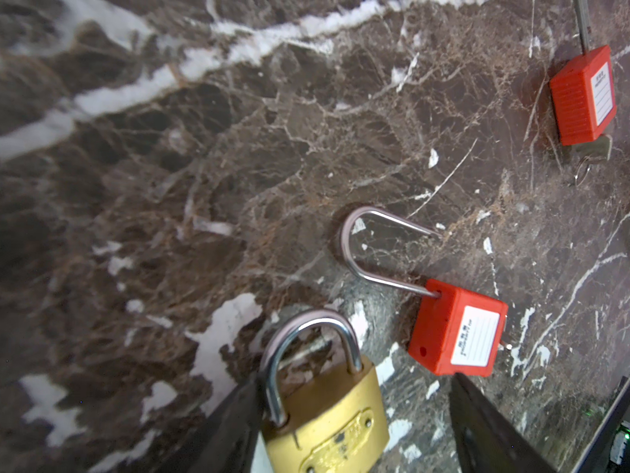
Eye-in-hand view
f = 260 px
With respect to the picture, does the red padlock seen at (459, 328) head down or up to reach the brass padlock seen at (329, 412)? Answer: down
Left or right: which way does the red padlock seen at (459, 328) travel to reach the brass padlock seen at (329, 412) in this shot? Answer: left
